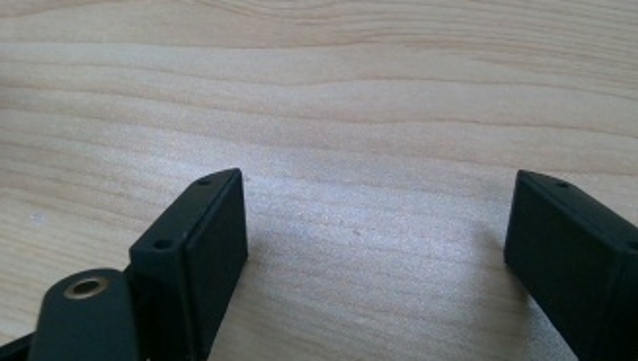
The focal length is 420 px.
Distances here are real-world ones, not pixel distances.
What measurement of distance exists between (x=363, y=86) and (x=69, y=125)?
3.46 inches

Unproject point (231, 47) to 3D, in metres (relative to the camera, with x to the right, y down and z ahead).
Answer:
(-0.028, -0.043, 0.140)

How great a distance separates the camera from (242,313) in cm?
9.9

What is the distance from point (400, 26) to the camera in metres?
0.142

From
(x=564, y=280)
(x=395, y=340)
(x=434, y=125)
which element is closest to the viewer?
(x=564, y=280)

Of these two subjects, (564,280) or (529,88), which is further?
(529,88)

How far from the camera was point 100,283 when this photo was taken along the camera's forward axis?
0.212 feet

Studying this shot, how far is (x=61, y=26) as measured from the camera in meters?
0.148

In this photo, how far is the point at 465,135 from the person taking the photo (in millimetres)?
120

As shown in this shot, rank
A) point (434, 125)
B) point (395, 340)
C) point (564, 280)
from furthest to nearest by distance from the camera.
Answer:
point (434, 125), point (395, 340), point (564, 280)

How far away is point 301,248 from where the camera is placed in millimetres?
106

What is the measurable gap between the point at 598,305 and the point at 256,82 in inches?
4.17

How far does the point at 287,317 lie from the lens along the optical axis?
98mm

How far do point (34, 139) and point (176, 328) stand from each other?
9.1 centimetres

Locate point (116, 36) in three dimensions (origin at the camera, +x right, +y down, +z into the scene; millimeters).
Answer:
(-67, -48, 145)

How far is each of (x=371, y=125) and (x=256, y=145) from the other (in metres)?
0.033

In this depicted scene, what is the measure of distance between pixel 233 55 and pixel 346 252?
0.248 ft

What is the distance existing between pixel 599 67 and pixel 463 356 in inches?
4.02

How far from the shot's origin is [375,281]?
101 millimetres

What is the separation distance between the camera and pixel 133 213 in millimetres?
113

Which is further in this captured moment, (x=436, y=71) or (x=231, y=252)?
(x=436, y=71)

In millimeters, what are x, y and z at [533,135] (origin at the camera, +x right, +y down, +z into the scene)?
(62, -13, 119)
